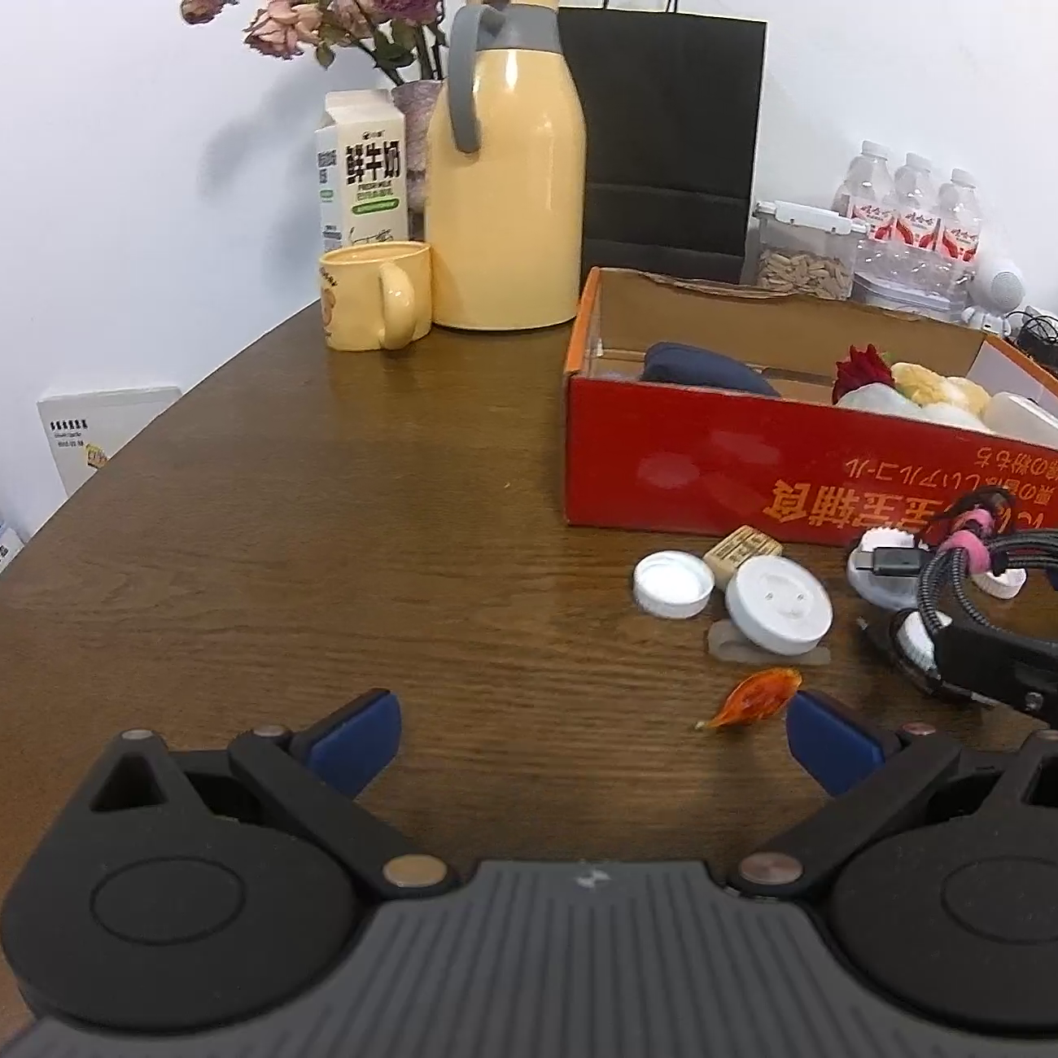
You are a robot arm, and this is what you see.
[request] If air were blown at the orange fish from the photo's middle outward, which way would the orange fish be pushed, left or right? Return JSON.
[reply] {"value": "right"}
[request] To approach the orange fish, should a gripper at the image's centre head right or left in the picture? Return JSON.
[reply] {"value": "right"}
